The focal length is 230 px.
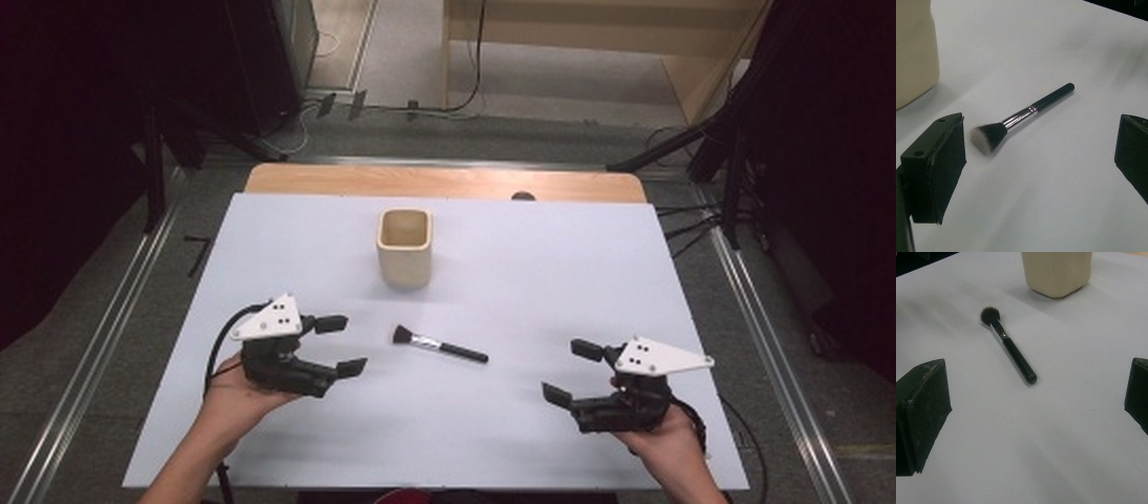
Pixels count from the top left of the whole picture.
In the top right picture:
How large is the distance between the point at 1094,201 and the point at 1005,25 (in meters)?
0.314

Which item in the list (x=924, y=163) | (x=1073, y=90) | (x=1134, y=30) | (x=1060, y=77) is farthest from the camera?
(x=1134, y=30)

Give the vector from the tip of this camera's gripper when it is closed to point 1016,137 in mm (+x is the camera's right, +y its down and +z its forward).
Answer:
(-14, 10, 117)

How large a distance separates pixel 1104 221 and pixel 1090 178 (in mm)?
40

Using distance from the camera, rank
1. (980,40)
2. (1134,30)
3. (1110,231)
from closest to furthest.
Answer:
1. (1110,231)
2. (980,40)
3. (1134,30)

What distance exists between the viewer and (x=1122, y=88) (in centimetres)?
31.6

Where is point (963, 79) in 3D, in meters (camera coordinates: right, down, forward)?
(-0.071, -0.057, 0.276)

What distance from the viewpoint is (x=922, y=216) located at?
0.075m

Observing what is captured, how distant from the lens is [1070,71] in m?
0.324

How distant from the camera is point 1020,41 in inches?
14.09

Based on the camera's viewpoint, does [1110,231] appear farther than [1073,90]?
No

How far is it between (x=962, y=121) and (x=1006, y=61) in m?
0.234

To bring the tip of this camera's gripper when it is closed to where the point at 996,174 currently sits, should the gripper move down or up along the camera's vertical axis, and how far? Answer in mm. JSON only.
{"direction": "down", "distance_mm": 40}

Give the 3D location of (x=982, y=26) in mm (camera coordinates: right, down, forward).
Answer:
(-64, -162, 369)

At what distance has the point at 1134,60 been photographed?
0.370 meters

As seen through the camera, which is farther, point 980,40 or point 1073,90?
point 980,40

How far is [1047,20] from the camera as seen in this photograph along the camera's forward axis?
0.419 metres

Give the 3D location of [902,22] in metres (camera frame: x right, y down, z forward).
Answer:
(-0.094, -0.082, 0.177)

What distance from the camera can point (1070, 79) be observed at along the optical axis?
31.1cm

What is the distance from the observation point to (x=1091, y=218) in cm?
18.7

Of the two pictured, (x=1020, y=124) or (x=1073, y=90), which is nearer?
(x=1020, y=124)

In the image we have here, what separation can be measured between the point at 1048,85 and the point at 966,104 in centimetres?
11.0

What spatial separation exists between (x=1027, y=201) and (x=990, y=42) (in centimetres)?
24.8

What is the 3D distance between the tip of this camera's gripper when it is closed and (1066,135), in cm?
13.6

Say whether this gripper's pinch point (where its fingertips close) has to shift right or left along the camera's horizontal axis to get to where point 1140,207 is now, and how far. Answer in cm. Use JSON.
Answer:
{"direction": "right", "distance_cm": 9.6}

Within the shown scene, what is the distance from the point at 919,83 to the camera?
22.9cm

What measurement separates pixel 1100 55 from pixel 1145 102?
11.0 cm
